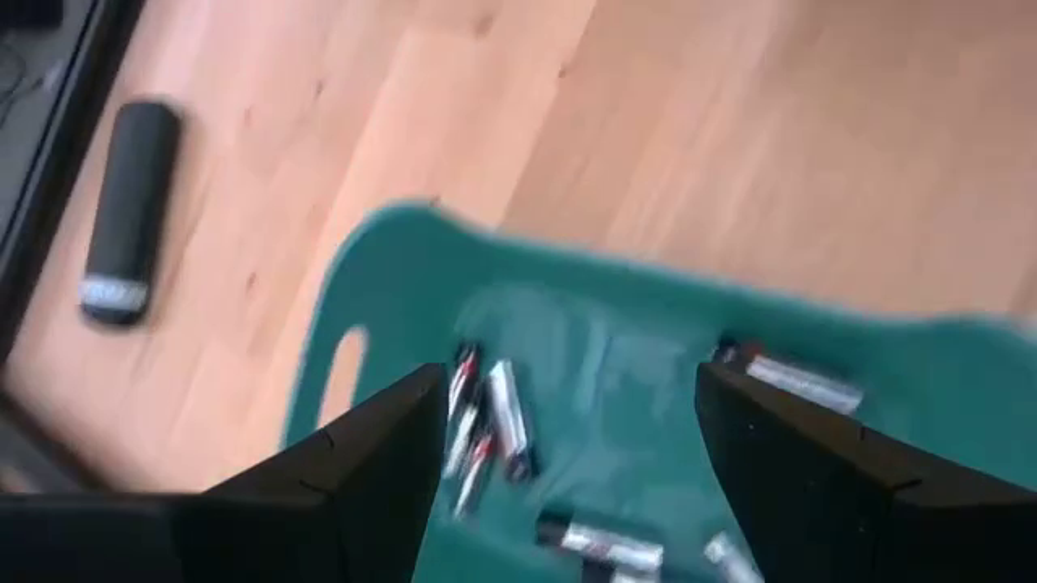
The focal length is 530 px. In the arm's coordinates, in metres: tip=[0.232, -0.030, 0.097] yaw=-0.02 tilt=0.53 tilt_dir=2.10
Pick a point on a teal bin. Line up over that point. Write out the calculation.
Teal bin: pixel (606, 324)
Where the gripper would land: (629, 369)
Gap right in the picture: about -0.009 m
Gap up in the picture: about 0.019 m
Picture right, in the arm's axes = (cos(yaw), sin(yaw)) = (cos(-0.02), sin(-0.02)) = (1.000, -0.020)
Picture up, in the arm's axes = (-sin(yaw), cos(yaw)) = (0.020, 1.000)
Move = gap right * picture right + gap up * picture up = -0.009 * (1.000, -0.020) + 0.019 * (0.020, 1.000) = (-0.009, 0.019) m
New position = tip + move = (0.232, -0.030) + (-0.009, 0.019) = (0.223, -0.011) m
Length of the move = sqrt((-0.009)^2 + 0.019^2) = 0.021 m
Lined up to begin with (within 0.02 m)? 0.021 >= 0.02, so no
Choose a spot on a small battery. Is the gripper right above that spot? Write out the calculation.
Small battery: pixel (827, 391)
Where the gripper would land: (629, 369)
Gap right in the picture: about 0.072 m
Gap up in the picture: about -0.008 m
Picture right, in the arm's axes = (cos(yaw), sin(yaw)) = (cos(-0.02), sin(-0.02)) = (1.000, -0.020)
Picture up, in the arm's axes = (-sin(yaw), cos(yaw)) = (0.020, 1.000)
Move = gap right * picture right + gap up * picture up = 0.072 * (1.000, -0.020) + (-0.008) * (0.020, 1.000) = (0.072, -0.009) m
New position = tip + move = (0.232, -0.030) + (0.072, -0.009) = (0.304, -0.039) m
Length of the move = sqrt(0.072^2 + (-0.009)^2) = 0.073 m
Lined up (within 0.02 m)? 0.073 >= 0.02, so no
